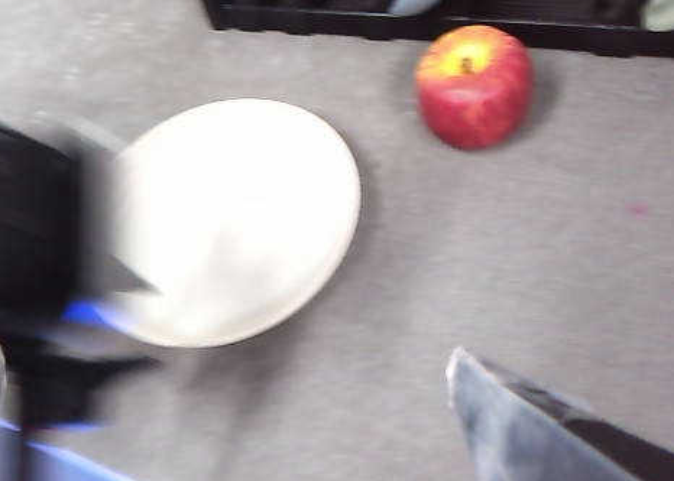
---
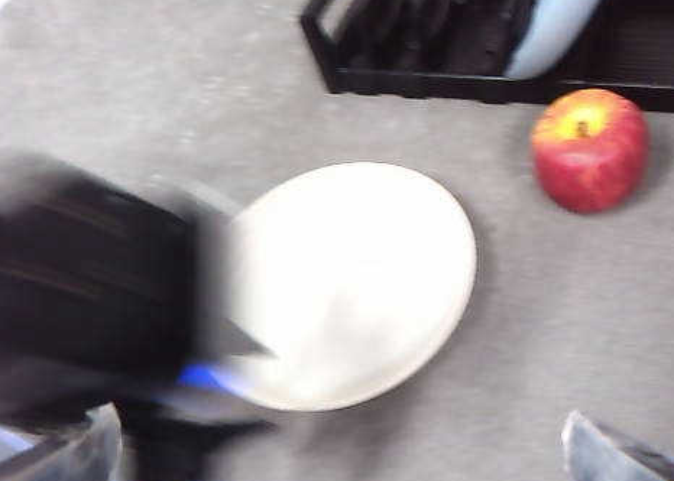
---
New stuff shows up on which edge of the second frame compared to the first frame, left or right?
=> left
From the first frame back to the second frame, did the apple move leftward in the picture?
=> no
